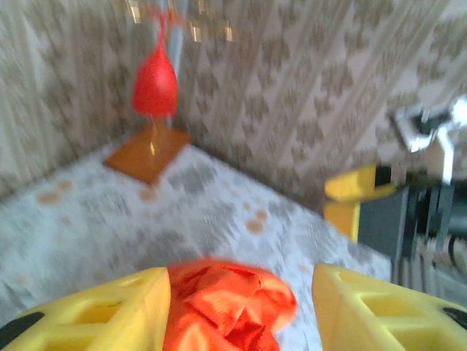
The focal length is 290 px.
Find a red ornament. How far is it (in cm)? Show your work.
Position in the image: (156, 88)
Edge pixels: (153, 118), (162, 17)
Apparent size = sqrt((162 - 153)**2 + (118 - 17)**2) = 101 px
Physical size ~ 16.8 cm
Depth = focal length * physical size / apparent size = 290 * 16.8 / 101 = 48.2 cm
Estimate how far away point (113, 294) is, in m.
0.07
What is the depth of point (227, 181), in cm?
70.0
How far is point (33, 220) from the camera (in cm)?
49.2
